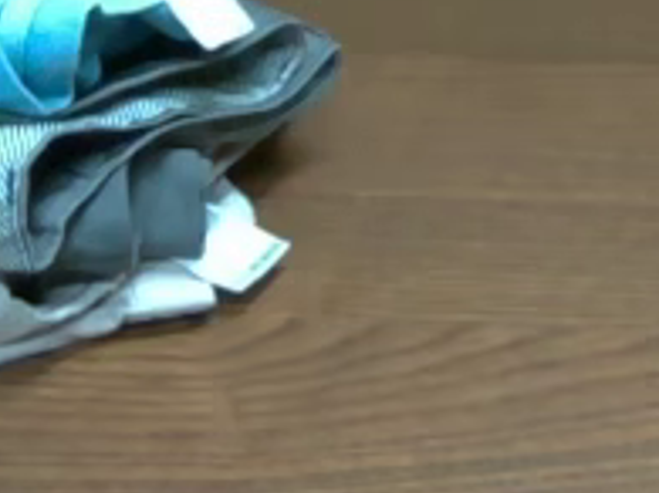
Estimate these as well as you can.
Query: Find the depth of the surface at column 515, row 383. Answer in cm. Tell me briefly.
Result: Roughly 37.7 centimeters.
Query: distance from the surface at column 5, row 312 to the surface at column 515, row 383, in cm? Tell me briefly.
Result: Roughly 16.6 centimeters.
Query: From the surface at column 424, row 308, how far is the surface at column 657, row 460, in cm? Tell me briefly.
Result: approx 10.8 centimeters
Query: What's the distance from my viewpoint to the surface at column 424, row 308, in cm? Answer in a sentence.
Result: It's roughly 41.3 centimeters from the lens.
